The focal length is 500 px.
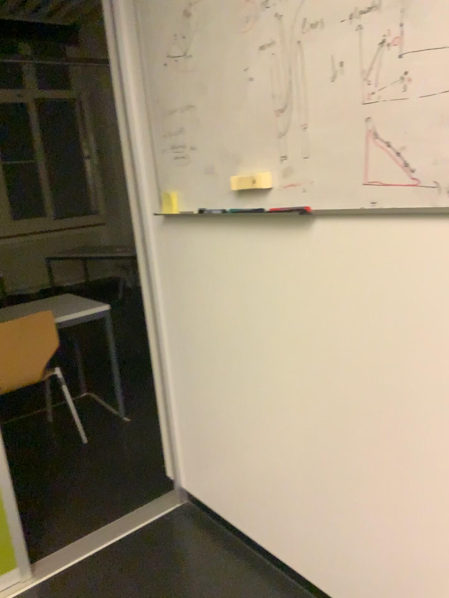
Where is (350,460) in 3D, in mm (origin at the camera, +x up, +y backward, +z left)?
(-465, -1387, -352)

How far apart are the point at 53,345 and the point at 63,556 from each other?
1.10 m

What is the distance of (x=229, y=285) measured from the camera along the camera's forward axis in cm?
165

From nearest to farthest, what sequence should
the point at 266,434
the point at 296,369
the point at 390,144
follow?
the point at 390,144, the point at 296,369, the point at 266,434

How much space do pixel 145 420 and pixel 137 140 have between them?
1805 mm

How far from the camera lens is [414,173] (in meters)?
1.04

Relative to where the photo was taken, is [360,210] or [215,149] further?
[215,149]

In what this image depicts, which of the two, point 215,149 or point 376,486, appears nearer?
point 376,486

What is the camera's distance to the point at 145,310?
6.84 ft

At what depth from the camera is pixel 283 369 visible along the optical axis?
60.0 inches

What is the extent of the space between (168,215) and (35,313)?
131cm

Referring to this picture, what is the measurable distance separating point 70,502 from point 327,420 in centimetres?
145

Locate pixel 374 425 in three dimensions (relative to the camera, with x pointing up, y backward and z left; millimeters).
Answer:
(-343, -1296, -389)

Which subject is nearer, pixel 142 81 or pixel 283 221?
pixel 283 221

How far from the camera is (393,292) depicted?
1.16m

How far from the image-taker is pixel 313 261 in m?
1.34

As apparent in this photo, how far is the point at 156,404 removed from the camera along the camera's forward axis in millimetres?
2176

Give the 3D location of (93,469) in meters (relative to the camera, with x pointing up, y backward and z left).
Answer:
(-0.90, -2.55, 0.66)

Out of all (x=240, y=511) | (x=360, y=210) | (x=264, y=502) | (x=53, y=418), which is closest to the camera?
(x=360, y=210)

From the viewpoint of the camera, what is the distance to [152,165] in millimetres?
1825

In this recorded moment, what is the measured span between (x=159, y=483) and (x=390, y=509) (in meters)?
1.35

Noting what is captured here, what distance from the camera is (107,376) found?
365 centimetres

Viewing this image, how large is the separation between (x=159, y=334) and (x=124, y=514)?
32.3 inches
